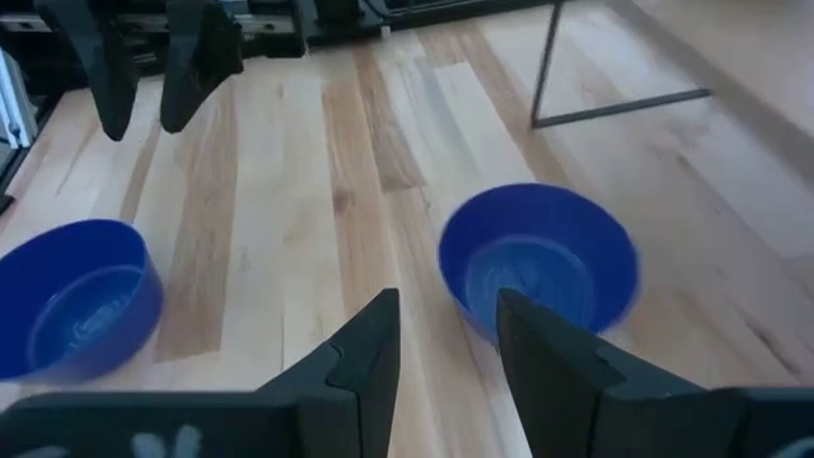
**For alignment with the blue bowl seen at (x=80, y=284), would you move the gripper left or right? Reply in plain English.**
The blue bowl seen at (x=80, y=284) is positioned to the gripper's left.

**How far away along the pointing direction is the blue bowl seen at (x=80, y=284) from the gripper fingertips? Measure in cm. Reply in plain English.**
To be level with the blue bowl seen at (x=80, y=284), the gripper must still advance 18.1 cm.

